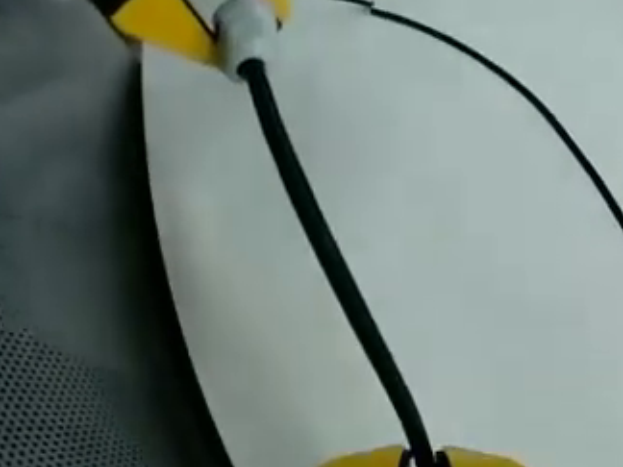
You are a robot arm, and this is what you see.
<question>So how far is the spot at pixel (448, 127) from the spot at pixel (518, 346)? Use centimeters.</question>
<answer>16.5 centimeters</answer>
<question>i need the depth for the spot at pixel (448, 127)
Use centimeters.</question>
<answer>28.2 centimeters</answer>
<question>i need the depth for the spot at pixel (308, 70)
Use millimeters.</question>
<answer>296 millimeters</answer>
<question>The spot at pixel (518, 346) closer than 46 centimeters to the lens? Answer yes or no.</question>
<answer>yes</answer>
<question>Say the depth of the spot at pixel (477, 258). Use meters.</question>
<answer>0.233 meters</answer>
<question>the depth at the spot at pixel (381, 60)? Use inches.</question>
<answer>12.2 inches</answer>
